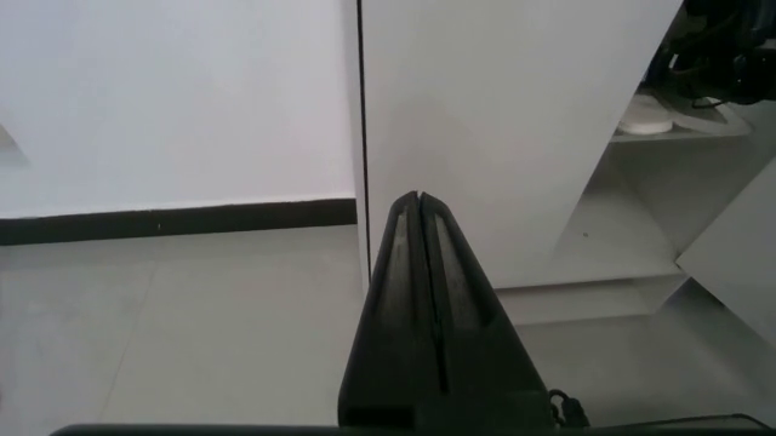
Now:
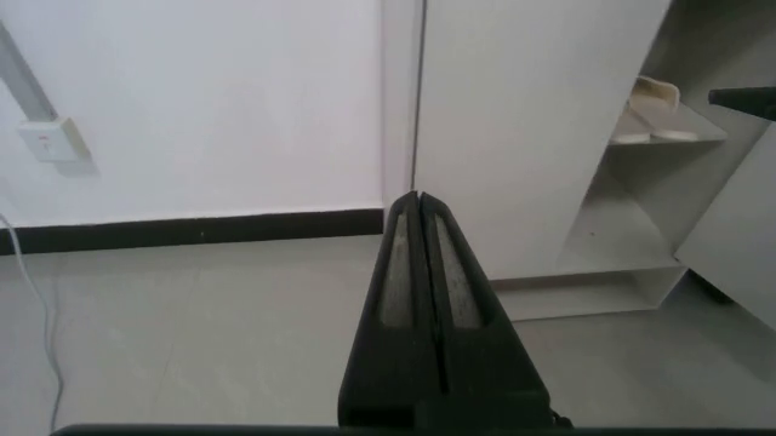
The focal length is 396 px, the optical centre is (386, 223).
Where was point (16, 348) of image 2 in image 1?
out of view
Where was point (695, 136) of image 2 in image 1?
[719, 128]
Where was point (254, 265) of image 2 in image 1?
[215, 261]
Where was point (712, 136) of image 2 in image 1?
[735, 130]
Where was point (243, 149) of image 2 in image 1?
[192, 135]
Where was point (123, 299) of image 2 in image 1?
[72, 299]
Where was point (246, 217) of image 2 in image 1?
[205, 208]
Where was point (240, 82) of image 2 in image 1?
[179, 60]
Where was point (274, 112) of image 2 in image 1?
[223, 93]
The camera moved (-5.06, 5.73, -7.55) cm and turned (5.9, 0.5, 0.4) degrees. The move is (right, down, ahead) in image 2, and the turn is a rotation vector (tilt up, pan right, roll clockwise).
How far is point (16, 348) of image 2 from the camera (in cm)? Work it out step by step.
In image 1: out of view, so can't triangulate
Estimated depth ~ 62.6 cm
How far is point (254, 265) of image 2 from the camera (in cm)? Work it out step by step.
In image 1: (215, 261)
Lens distortion: small
Without the rotation = (215, 261) rotated by (-5.9, -0.5, -0.4) degrees = (209, 304)
Parallax in x = 209 - 254 = -45 px
Pixels from centre = 209 - 386 = -177 px
Depth = (focal length * move right - pixels from centre * move ahead) / parallax = (396 * (-5.06) - (-177) * (-7.55)) / (-45) = (-2003.76 - 1336.35) / (-45) = -3340.11 / (-45) = 74.2 cm
